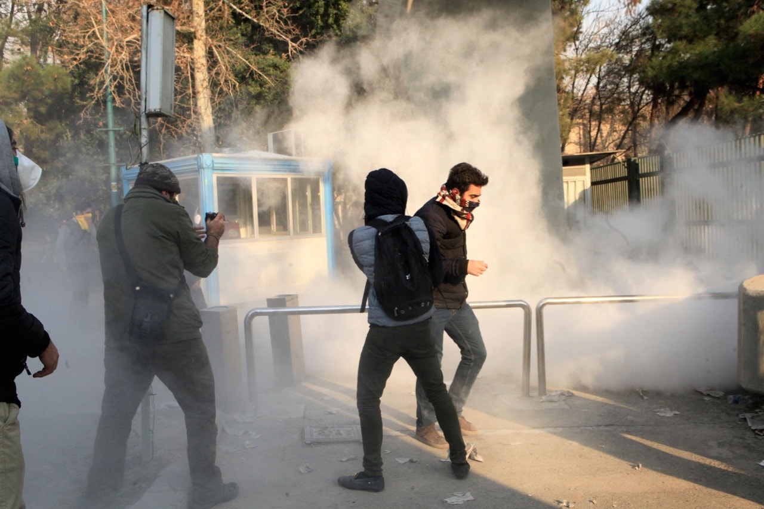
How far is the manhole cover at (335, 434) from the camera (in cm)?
392.2
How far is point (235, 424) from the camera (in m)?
4.156
